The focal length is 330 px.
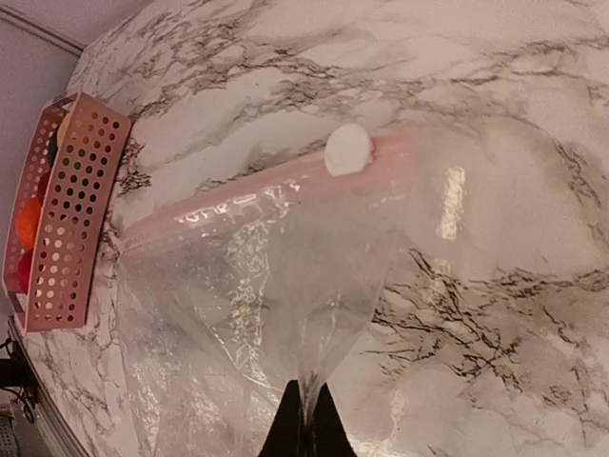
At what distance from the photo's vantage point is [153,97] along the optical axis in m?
0.343

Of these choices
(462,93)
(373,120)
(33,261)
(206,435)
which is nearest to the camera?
(462,93)

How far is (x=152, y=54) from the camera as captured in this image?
0.377 m

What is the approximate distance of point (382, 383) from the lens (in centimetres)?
16.5

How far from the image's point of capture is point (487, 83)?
6.38 inches

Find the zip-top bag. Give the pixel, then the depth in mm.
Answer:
[238, 314], 223 mm

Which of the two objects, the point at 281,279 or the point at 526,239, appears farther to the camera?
the point at 281,279

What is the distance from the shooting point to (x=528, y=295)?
0.135m

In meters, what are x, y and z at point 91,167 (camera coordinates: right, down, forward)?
(-0.231, -0.066, 0.317)

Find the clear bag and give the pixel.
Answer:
(238, 287)

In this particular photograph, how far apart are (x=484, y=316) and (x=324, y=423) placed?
4.55 inches

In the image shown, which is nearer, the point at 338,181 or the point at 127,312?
the point at 338,181

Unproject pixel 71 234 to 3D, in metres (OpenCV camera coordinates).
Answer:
(-0.254, 0.010, 0.312)

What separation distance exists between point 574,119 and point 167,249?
1.038 feet

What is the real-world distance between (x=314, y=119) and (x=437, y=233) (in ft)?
0.373

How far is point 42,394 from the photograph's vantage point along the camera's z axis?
423mm

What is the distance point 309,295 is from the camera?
0.198 m

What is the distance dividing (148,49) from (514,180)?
46.2 cm

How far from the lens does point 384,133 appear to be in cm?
19.1
